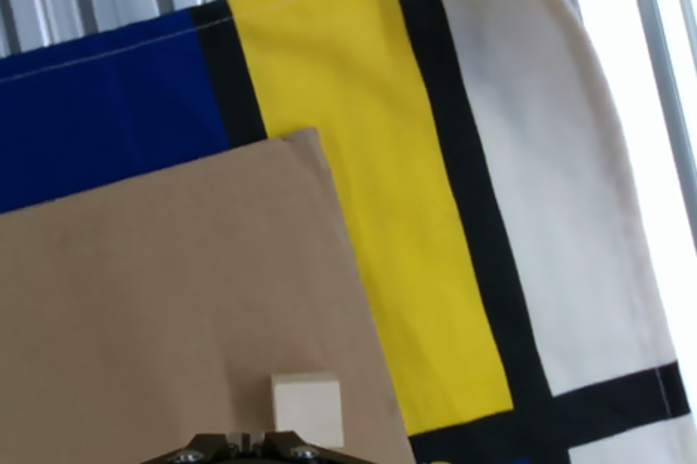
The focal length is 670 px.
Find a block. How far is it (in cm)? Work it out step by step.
Location: (306, 408)
Endpoints: (274, 413), (341, 409)
Apparent size = sqrt((341 - 274)^2 + (413 - 409)^2) = 67 px
Physical size ≈ 3.1 cm
Depth = focal length * physical size / apparent size = 670 * 3.1 / 67 = 31.0 cm
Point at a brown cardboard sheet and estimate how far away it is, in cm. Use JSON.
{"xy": [67, 354], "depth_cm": 33.6}
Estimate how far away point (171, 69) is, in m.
0.34
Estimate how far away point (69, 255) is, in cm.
33.7
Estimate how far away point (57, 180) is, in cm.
34.0
